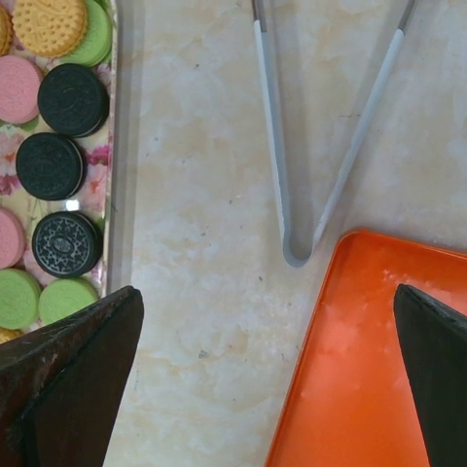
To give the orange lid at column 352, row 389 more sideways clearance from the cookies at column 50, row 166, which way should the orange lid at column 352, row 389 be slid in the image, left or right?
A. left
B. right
B. right
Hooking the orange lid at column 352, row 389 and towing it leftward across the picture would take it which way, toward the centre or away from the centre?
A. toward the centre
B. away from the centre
A. toward the centre
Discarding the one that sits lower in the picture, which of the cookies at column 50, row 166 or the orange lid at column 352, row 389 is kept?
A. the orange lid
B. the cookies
B. the cookies
